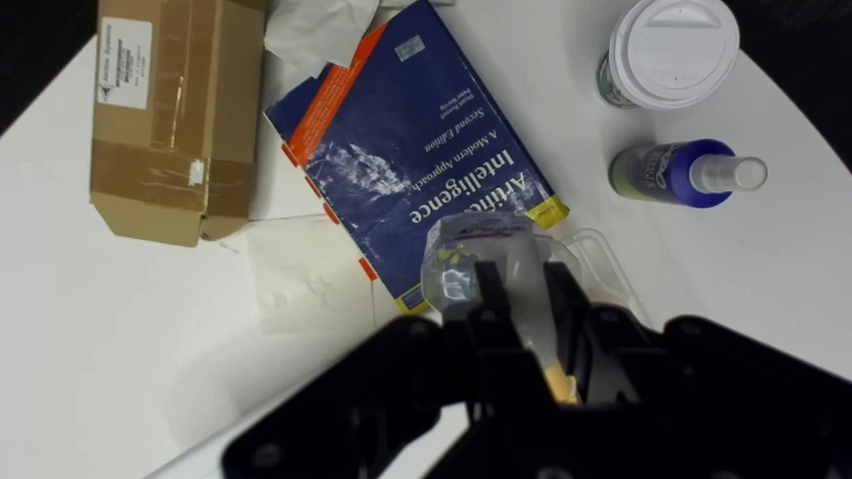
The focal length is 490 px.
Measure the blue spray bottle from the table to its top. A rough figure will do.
19 centimetres

